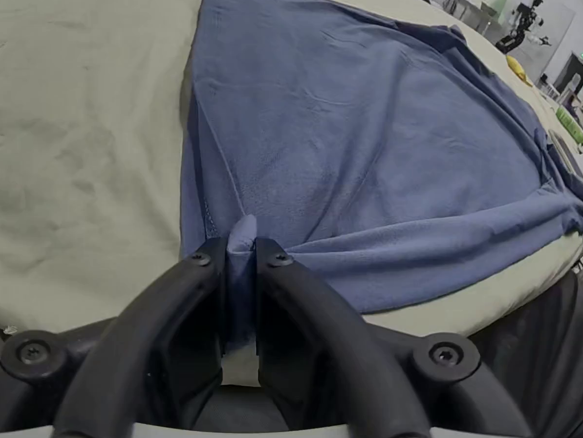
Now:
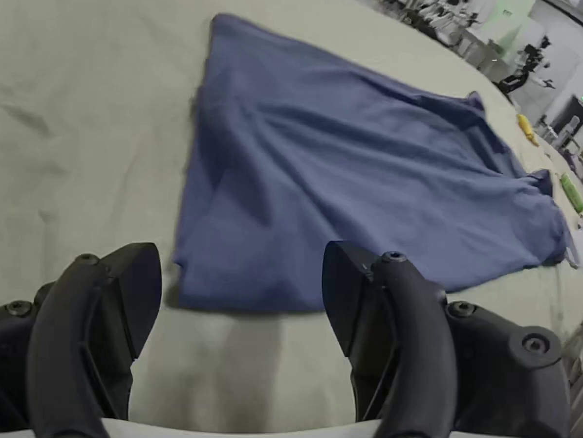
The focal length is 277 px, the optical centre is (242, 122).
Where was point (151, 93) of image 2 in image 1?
[163, 10]
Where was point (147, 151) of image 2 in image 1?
[164, 36]
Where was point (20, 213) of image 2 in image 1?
[67, 69]
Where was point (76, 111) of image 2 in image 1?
[107, 20]
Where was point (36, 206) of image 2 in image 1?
[80, 64]
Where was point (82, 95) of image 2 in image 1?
[110, 12]
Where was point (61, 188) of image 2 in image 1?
[100, 54]
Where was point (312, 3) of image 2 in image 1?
out of view
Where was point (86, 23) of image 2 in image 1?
out of view
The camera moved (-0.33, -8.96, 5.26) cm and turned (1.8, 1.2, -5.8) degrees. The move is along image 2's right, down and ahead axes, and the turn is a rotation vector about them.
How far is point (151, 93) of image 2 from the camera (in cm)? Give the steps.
Same point in image 1: (163, 10)
Lens distortion: too large to triangulate
Depth by eye ≈ 20.5 cm
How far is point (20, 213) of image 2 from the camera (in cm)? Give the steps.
Same point in image 1: (67, 69)
Lens distortion: too large to triangulate
Depth by eye ≈ 10.7 cm
